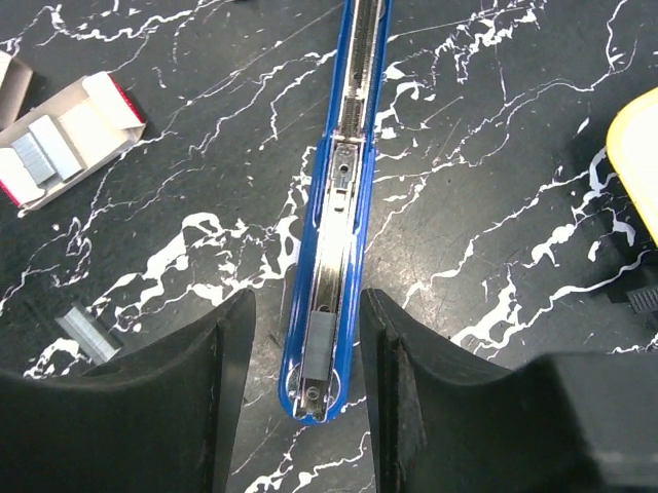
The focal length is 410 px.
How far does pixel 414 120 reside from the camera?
0.22 meters

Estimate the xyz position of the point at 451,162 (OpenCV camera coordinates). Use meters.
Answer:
(0.067, -0.048, 0.221)

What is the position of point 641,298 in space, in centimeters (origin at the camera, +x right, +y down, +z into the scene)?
(14.8, 2.3, 19.0)

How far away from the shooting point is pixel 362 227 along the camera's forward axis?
21.2 centimetres

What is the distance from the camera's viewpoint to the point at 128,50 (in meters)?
0.23

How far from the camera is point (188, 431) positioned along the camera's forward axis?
0.271ft

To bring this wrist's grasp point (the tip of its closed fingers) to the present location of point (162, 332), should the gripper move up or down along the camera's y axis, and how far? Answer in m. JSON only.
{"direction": "down", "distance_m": 0.028}

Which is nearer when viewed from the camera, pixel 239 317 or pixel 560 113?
pixel 239 317

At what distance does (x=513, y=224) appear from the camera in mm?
220

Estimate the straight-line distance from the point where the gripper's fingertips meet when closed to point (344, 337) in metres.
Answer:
0.07

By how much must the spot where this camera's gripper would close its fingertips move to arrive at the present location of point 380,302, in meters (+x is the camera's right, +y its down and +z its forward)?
(0.024, -0.001, -0.025)

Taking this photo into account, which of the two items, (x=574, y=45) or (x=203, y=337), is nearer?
(x=203, y=337)

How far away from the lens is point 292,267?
0.725 ft

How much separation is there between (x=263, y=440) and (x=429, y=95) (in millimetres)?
210

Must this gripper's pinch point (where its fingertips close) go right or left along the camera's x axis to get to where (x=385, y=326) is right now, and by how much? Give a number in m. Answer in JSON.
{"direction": "right", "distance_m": 0.023}

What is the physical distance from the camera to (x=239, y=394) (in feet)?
0.44

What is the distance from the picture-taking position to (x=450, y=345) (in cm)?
9.0

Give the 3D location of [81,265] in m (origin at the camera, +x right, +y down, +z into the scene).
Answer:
(-0.137, 0.008, 0.222)

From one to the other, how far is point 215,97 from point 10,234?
0.451 ft

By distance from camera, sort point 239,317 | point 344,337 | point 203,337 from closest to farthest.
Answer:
point 203,337 < point 239,317 < point 344,337

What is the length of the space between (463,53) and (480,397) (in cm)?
22.3

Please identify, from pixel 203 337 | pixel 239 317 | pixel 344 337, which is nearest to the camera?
pixel 203 337

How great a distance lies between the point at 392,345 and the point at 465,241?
0.14 metres

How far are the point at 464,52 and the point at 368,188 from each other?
94 millimetres

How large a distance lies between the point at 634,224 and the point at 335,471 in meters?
0.21

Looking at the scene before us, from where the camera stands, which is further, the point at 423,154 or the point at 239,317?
the point at 423,154

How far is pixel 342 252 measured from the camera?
0.20m
